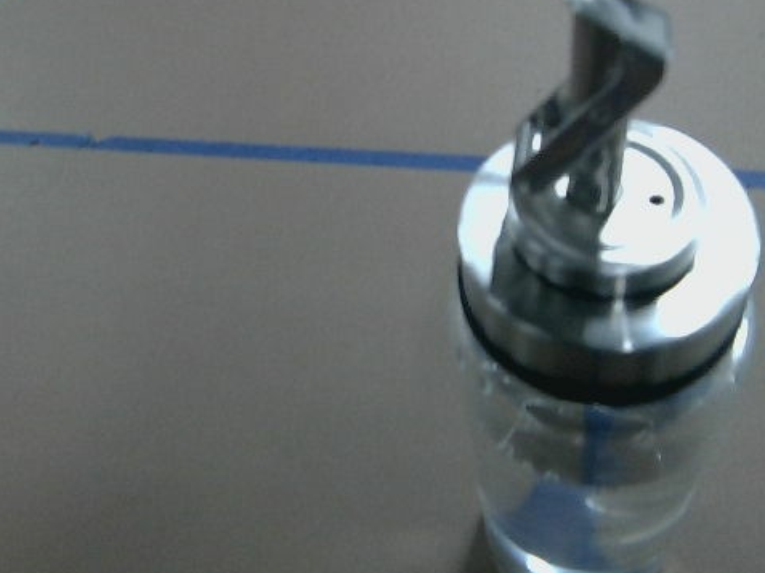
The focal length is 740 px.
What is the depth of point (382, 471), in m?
0.270
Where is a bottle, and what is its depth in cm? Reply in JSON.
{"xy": [611, 235], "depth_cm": 11.6}
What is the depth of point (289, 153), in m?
0.373
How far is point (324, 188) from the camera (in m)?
0.356
